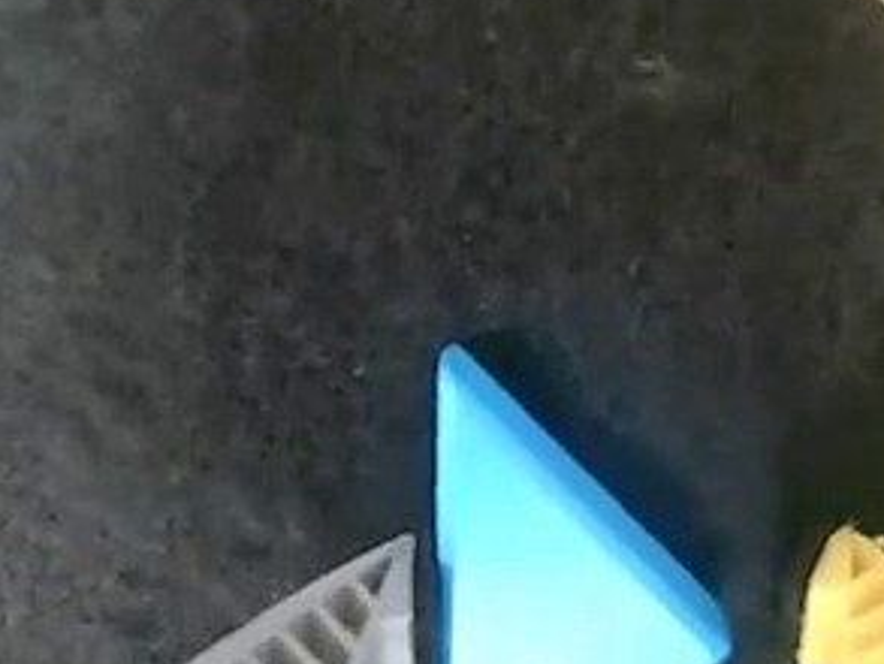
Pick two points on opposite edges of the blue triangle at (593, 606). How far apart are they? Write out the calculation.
Physical size ≈ 2.5 cm
Opposite edges: (429, 606), (722, 606)
Size in pixels = 722 − 429 = 293 px
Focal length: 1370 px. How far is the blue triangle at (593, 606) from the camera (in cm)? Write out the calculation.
Distance from the camera = focal length × physical size / size in pixels = 1370 × 2.5 / 293 = 11.7 cm
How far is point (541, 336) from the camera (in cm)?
10.8
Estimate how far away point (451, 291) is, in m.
0.11
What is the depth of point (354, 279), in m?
0.11
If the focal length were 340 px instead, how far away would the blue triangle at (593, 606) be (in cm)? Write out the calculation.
Distance from the camera = focal length × physical size / size in pixels = 340 × 2.5 / 293 = 2.9 cm
